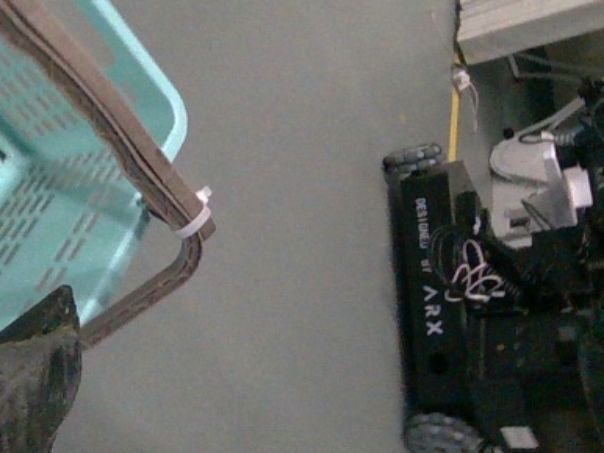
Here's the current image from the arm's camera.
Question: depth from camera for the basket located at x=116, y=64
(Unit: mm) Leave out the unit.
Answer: 561

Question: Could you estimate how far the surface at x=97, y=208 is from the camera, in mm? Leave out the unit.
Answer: 528

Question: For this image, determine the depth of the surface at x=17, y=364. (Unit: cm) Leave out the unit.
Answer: 8.3

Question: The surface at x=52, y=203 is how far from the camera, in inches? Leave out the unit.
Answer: 22.3

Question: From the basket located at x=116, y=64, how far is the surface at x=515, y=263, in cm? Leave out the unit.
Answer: 105.3

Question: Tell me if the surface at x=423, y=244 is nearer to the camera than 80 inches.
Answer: yes

